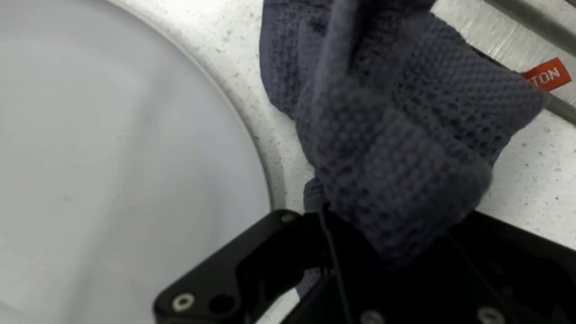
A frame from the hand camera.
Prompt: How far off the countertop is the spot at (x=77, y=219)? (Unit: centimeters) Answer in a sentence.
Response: Measured up from the countertop, the spot at (x=77, y=219) is at 0.0 centimeters.

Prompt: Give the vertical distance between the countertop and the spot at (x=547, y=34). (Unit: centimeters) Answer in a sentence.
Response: Measured up from the countertop, the spot at (x=547, y=34) is at 0.0 centimeters.

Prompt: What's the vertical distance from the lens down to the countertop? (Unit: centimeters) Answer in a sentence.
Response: The lens's height over the countertop is 18.6 centimeters.

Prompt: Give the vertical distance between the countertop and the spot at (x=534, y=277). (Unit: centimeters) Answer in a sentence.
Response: Measured up from the countertop, the spot at (x=534, y=277) is at 10.6 centimeters.

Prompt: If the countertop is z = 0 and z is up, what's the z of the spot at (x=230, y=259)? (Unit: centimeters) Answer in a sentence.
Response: Measured up from the countertop, the spot at (x=230, y=259) is at 10.7 centimeters.

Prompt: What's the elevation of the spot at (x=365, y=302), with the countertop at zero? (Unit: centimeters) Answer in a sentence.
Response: Relative to the countertop, the height of the spot at (x=365, y=302) is 12.8 centimeters.

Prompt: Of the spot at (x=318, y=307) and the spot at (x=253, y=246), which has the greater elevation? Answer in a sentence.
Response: Of the spot at (x=318, y=307) and the spot at (x=253, y=246), the spot at (x=318, y=307) is higher.

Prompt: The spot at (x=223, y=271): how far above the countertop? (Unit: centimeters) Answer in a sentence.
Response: The spot at (x=223, y=271) is 11.1 centimeters above the countertop.

